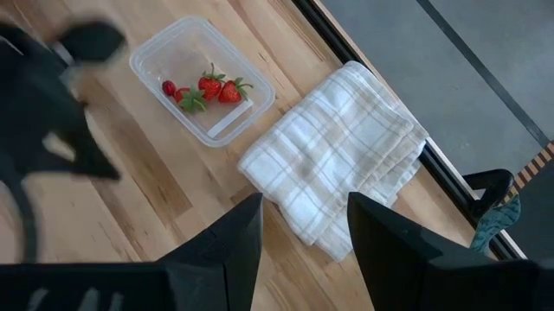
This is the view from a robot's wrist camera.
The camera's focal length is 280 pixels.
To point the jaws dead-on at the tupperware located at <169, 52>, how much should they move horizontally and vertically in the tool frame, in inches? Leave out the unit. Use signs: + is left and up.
7, 2
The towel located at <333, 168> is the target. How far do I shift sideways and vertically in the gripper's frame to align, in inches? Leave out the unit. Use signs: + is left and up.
-2, -4
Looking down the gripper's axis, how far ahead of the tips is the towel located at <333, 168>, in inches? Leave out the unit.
11
